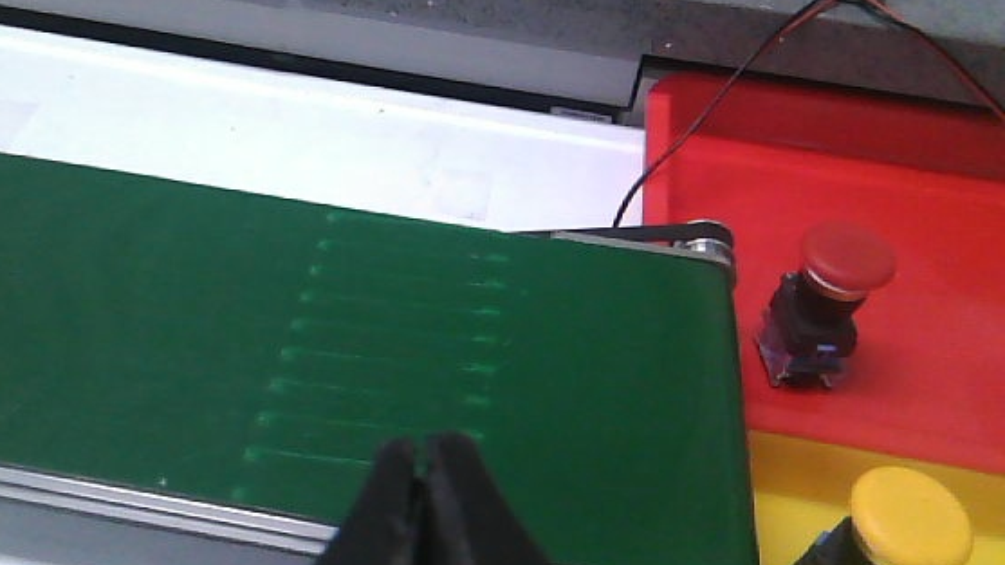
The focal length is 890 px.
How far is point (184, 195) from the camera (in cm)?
38.9
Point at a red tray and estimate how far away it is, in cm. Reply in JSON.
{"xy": [791, 157], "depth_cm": 53.5}
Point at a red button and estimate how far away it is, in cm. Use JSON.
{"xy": [847, 257], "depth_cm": 37.3}
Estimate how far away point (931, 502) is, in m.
0.298
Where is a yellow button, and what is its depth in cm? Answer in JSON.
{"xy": [915, 533], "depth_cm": 29.0}
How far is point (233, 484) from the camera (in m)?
0.297
